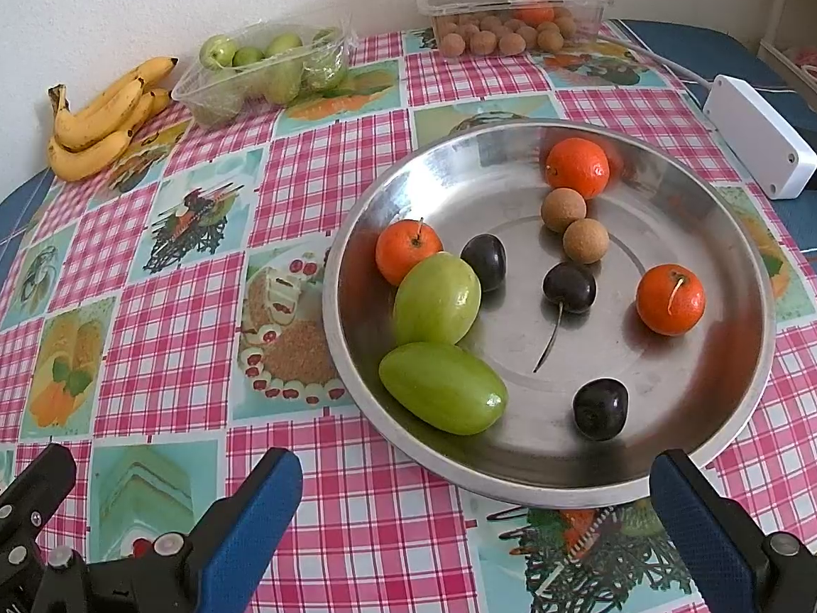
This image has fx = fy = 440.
more distant: the green apple near (216, 52) or the oblong green fruit near (441, 382)	The green apple.
the oblong green fruit near (441, 382) overall length	5.4 cm.
the steel bowl near (693, 386) to the oblong green fruit near (441, 382) straight line	12.7 cm.
the oblong green fruit near (441, 382) grip opening	3.4 cm.
the steel bowl observed depth	20.0 cm.
